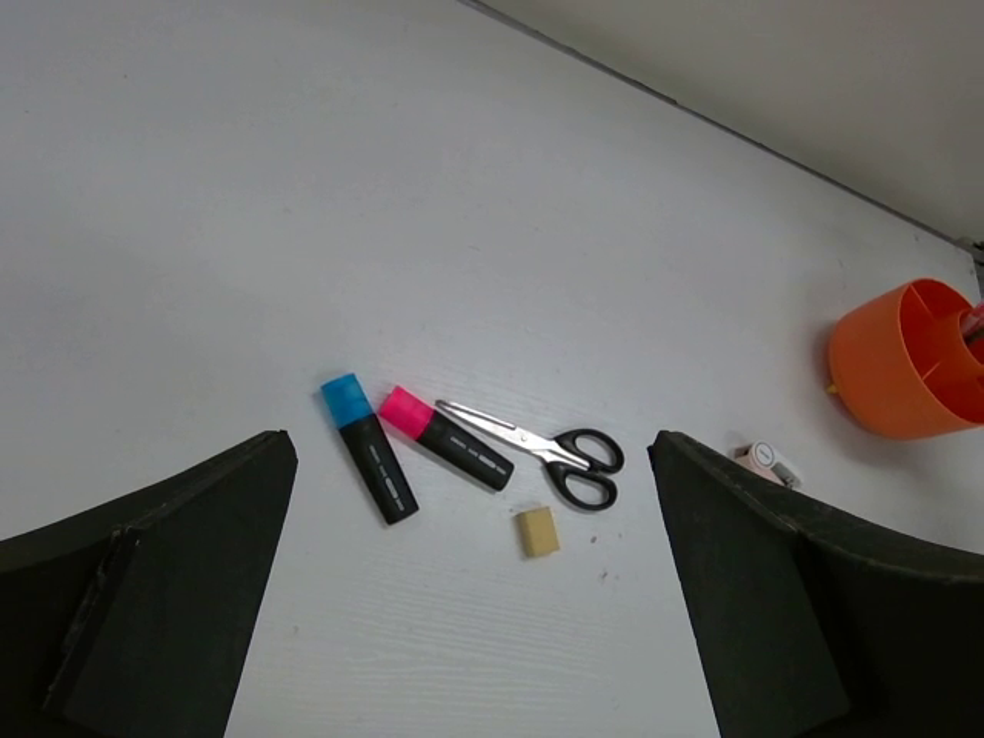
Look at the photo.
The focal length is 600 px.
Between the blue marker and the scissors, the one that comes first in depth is the blue marker.
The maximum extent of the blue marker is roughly 10.1 centimeters.
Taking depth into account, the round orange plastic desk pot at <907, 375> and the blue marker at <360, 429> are 47.1 centimeters apart.
